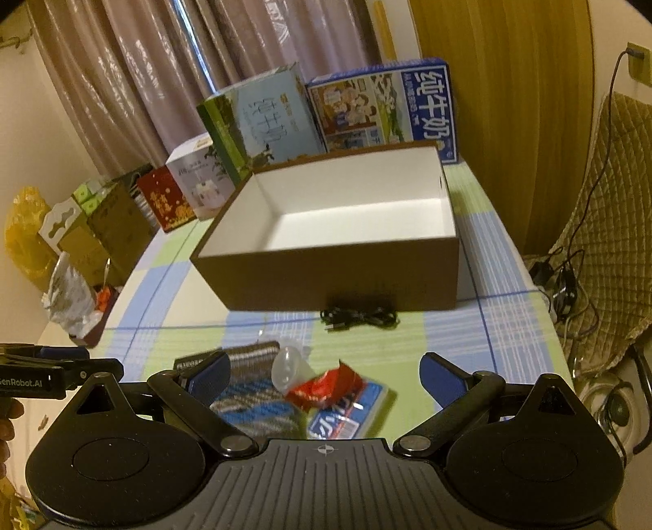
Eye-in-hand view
Width-wise, the crinkled red foil packet @ (320, 392) comes in at 0.031 m.
The z-distance from the camera to the brown box @ (351, 228) is 0.525 m.
